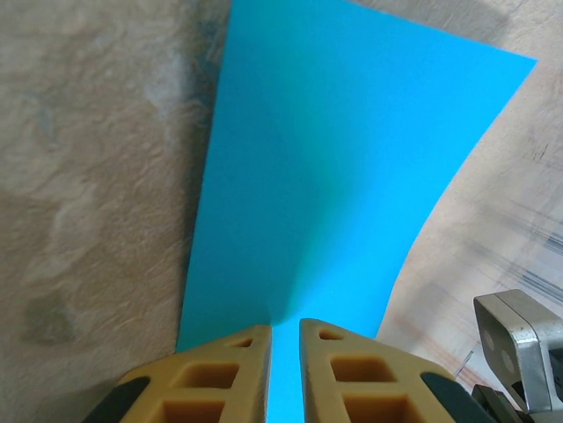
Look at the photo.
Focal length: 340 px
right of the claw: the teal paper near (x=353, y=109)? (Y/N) Y
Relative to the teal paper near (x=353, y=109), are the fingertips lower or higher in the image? lower
